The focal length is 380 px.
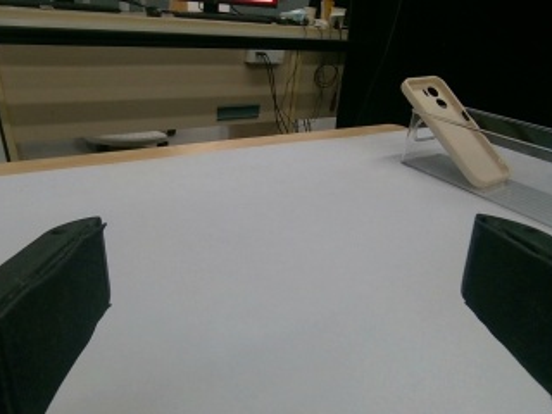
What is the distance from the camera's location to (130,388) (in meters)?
0.178

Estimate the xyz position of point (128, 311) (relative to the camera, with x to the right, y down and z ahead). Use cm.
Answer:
(-9.1, 6.4, 22.4)

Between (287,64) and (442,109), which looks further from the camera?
(287,64)

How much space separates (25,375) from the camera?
0.189ft

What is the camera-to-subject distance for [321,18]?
1.948 metres

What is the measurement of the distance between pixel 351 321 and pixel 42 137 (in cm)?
141.7

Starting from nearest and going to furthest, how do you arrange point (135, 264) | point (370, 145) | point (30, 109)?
point (135, 264) → point (370, 145) → point (30, 109)

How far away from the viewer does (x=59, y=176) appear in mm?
379

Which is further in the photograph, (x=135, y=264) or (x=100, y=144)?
(x=100, y=144)

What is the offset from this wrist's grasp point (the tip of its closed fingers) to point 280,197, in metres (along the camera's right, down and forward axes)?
(0.003, -0.017, 0.276)

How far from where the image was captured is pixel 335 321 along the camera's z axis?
0.238 m

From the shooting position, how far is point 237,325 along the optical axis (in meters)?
0.225

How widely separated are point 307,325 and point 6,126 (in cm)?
138.5

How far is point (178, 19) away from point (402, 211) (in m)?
1.298

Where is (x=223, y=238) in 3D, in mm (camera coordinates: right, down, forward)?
(-44, 26, 308)

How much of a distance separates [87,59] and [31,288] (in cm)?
143.4

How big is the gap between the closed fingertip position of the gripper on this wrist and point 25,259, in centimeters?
6.7

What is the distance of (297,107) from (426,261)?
157.8cm

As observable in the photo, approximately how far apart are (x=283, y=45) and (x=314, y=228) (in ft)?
3.626

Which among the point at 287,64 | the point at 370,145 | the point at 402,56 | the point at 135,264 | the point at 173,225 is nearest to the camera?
the point at 135,264

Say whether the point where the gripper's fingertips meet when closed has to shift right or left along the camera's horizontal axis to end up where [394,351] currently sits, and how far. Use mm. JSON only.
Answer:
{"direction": "right", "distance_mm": 68}

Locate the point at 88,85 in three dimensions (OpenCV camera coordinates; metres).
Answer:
(-0.671, -0.436, 1.286)

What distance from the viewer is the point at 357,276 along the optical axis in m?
0.282

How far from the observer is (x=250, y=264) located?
281 millimetres

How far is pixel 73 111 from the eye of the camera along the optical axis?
51.25 inches

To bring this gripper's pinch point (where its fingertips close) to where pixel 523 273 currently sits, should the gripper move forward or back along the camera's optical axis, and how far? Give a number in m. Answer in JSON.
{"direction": "back", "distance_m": 0.033}

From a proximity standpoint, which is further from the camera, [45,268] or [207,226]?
[207,226]
